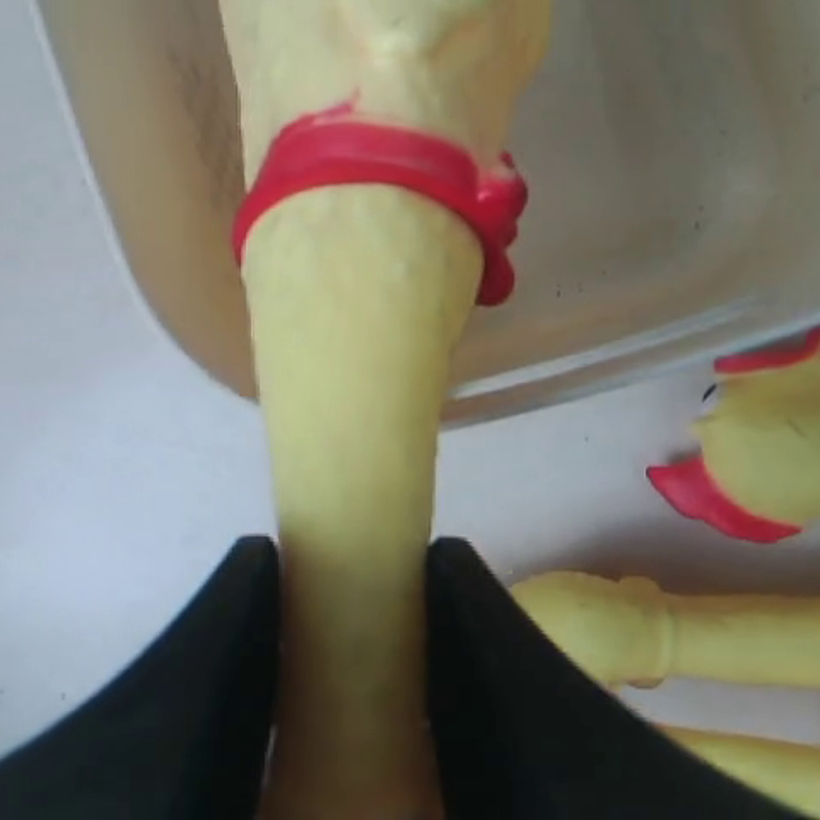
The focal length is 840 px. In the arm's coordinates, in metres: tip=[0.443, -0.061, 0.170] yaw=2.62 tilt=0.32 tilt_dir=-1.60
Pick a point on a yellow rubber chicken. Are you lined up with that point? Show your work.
Yellow rubber chicken: at (798, 434)
Where the gripper would land: (358, 596)
Gap right in the image ≈ 0.110 m
Gap up in the image ≈ 0.003 m
Image right, in the arm's axes = (cos(yaw), sin(yaw)) = (cos(2.62), sin(2.62)) = (-0.867, 0.498)
Image up, in the arm's axes = (-sin(yaw), cos(yaw)) = (-0.498, -0.867)
Move = gap right × image right + gap up × image up = 0.110 × (-0.867, 0.498) + 0.003 × (-0.498, -0.867) = (-0.097, 0.052) m
Goal = tip + move = (0.443, -0.061) + (-0.097, 0.052) = (0.346, -0.009) m
Distance to move = √((-0.097)² + 0.052²) = 0.110 m
Lined up (within 0.02 m)? 0.110 ≥ 0.02, so no
